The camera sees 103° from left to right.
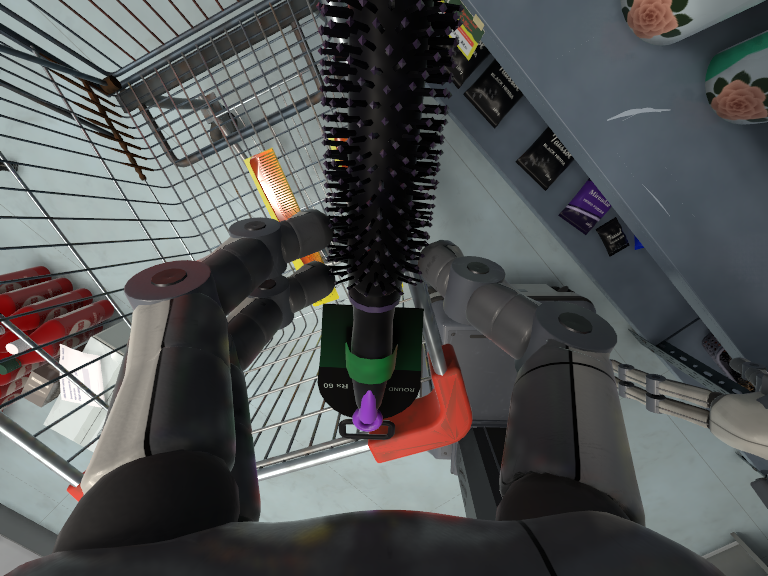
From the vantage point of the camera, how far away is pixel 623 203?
1.541 feet

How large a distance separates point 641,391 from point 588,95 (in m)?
0.397

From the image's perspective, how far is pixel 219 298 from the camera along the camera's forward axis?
7.9cm

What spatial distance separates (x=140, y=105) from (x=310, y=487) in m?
1.500

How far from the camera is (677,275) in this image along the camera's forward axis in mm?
507

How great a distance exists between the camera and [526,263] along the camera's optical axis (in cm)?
100.6

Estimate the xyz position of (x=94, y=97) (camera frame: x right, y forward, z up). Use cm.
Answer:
(-41.6, 43.7, 27.4)

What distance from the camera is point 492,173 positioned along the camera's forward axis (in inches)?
36.30

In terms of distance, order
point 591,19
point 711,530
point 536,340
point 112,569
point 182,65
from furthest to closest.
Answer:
point 711,530 > point 182,65 > point 591,19 > point 536,340 > point 112,569

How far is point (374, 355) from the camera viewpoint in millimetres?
153

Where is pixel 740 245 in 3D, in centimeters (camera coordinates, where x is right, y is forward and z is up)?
(56.0, 47.8, 6.7)

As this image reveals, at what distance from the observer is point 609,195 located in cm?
48.5

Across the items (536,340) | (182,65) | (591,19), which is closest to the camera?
(536,340)

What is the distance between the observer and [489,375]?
851 mm

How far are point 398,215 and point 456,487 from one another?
1563mm

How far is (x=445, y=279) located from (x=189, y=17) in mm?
1166

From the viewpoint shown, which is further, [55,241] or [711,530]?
[711,530]

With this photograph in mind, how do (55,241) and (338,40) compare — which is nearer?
(338,40)

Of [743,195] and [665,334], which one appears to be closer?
[743,195]

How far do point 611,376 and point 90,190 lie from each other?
55.48 inches

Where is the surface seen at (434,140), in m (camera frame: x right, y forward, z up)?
(0.018, 0.107, 0.052)

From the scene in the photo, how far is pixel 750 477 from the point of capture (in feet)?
4.111

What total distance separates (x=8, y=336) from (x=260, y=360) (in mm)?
730
